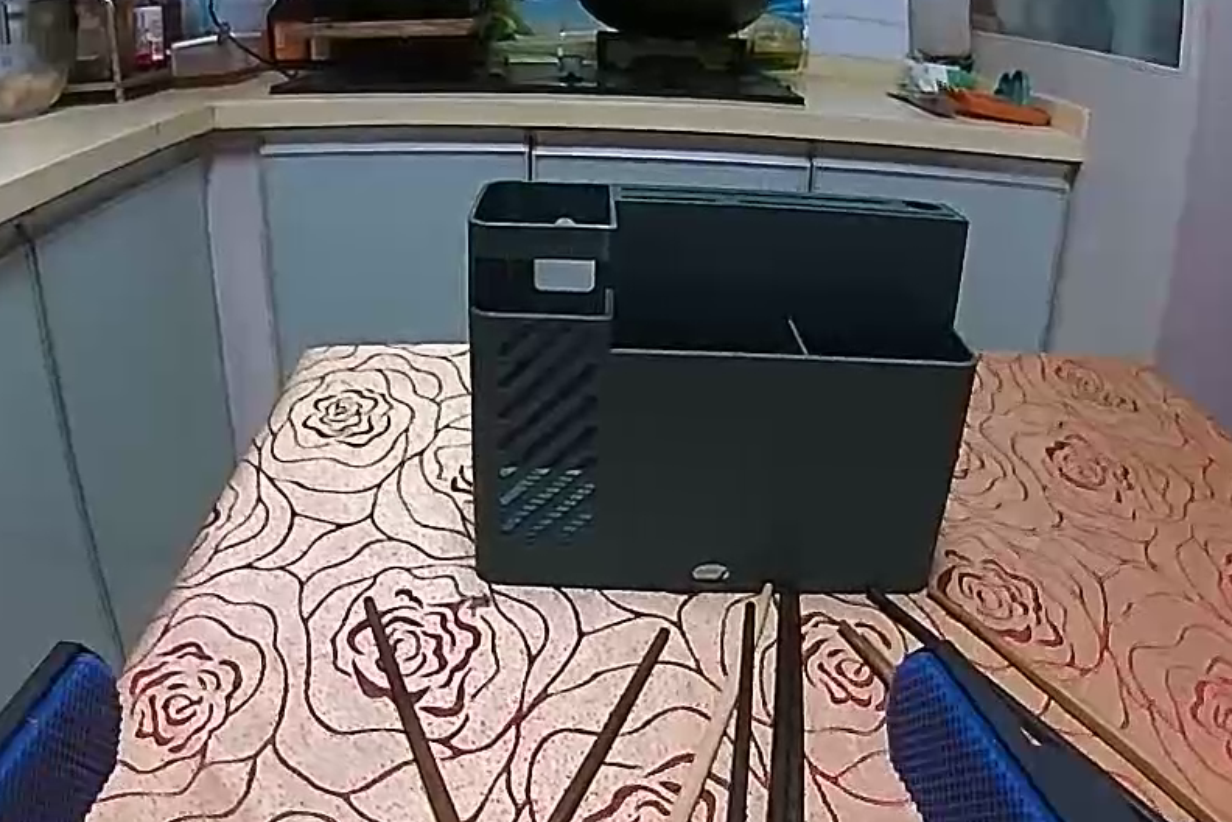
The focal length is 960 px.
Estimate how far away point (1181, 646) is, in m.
0.348
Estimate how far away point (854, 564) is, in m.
0.402
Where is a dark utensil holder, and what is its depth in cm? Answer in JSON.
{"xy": [710, 386], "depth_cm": 37.4}
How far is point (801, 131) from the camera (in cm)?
116.0
